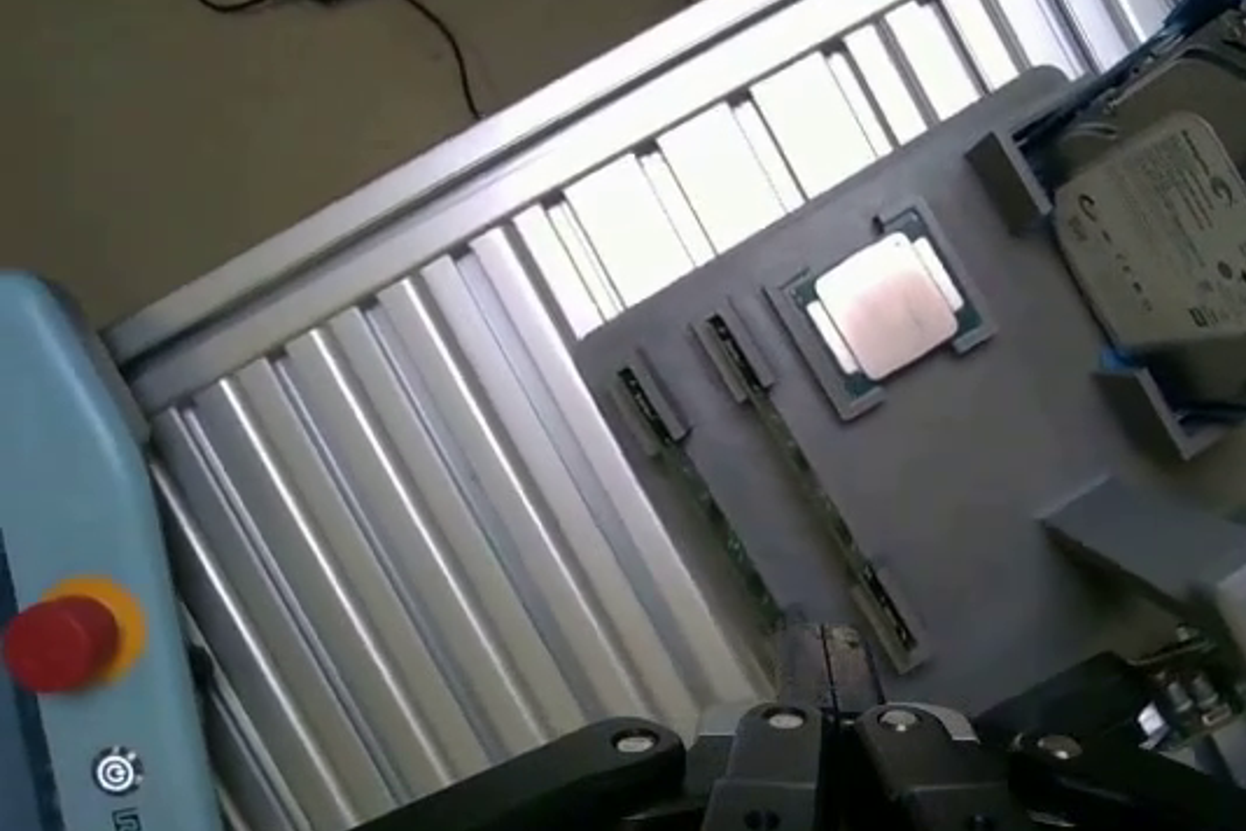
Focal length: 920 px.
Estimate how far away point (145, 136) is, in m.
1.18
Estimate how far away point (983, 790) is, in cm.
9.2
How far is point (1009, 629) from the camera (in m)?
0.34
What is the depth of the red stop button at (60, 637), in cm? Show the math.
Actual size: about 2.9 cm
Endpoints: (60, 598), (60, 692)
Apparent size = 692 - 598 = 94 px
Depth = focal length * actual size / apparent size = 920 * 2.9 / 94 = 28.4 cm
